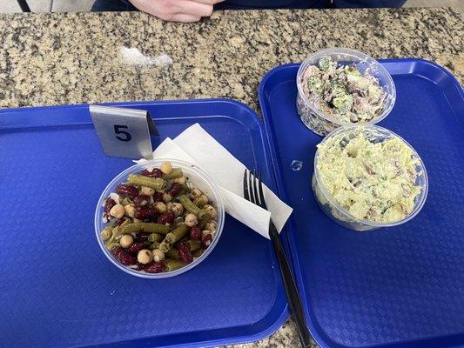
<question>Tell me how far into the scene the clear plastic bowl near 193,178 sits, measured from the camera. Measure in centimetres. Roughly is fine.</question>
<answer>Around 59 centimetres.</answer>
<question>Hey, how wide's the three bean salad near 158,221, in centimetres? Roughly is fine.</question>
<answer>Just about 11 centimetres.</answer>
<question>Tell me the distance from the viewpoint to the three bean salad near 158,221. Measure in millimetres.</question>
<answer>Roughly 561 millimetres from the viewpoint.</answer>
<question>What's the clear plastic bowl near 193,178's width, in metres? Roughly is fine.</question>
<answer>0.12 metres wide.</answer>
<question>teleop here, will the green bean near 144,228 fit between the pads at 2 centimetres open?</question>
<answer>Yes.</answer>
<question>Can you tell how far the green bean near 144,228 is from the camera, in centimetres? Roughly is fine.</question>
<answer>It's about 55 centimetres away.</answer>
